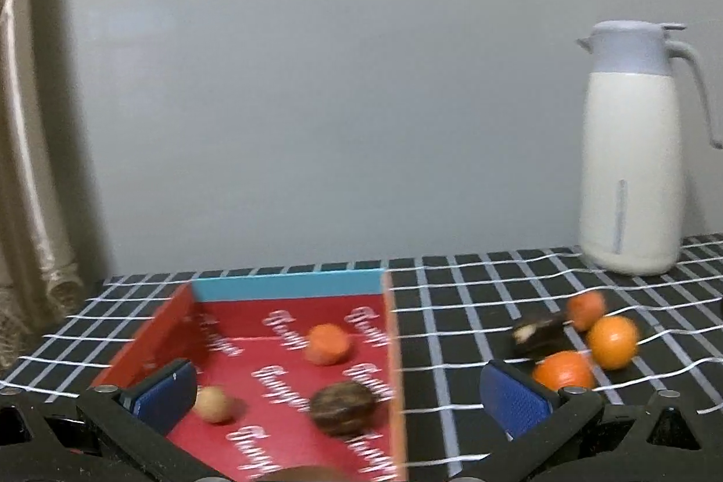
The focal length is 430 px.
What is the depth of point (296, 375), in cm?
30.2
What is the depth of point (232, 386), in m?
0.30
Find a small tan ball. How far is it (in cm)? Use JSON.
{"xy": [212, 403], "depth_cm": 24.9}
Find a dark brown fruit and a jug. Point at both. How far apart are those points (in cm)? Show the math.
Dark brown fruit: pixel (343, 408), depth ≈ 22.8 cm
Jug: pixel (632, 159), depth ≈ 34.2 cm
Gap in the image plane ≈ 33.3 cm
Depth gap = 34.2 − 22.8 = 11.4 cm
Straight-line distance = √(gap in the image plane² + depth gap²) = √(33.3² + 11.4²) = 35.2 cm
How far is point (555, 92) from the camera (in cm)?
44.8
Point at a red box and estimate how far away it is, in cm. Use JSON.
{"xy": [248, 379], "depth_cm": 30.2}
